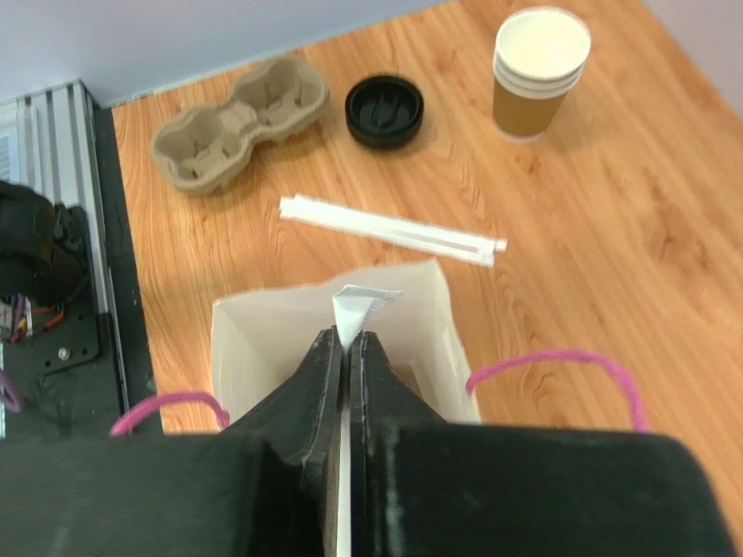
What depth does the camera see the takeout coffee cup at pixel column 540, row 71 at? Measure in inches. 19.2 inches
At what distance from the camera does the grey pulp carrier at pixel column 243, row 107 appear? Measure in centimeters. 59.5 centimeters
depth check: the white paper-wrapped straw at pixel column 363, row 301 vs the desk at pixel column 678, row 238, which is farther The desk
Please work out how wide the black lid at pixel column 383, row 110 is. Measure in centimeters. 8.9 centimeters
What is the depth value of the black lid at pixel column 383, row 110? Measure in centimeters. 60.3 centimeters
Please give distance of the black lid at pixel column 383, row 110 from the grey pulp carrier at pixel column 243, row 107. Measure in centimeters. 16.3 centimeters
